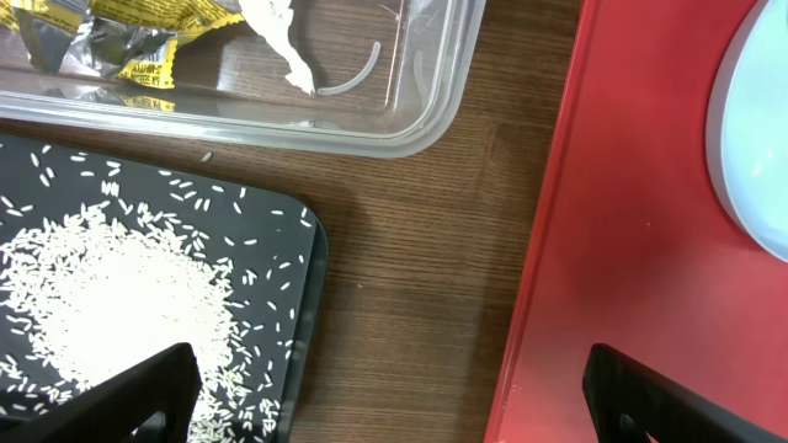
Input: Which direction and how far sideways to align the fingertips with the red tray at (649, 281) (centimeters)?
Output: 15.5 right
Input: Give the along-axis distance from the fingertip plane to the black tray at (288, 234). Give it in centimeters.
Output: 11.9
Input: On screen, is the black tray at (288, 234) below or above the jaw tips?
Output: above
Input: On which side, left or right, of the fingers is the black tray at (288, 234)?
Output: left
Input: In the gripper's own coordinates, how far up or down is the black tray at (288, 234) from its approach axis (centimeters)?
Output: 2.7 down
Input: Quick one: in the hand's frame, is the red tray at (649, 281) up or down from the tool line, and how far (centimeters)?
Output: 6.6 down
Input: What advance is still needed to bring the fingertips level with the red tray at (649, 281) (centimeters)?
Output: 13.1
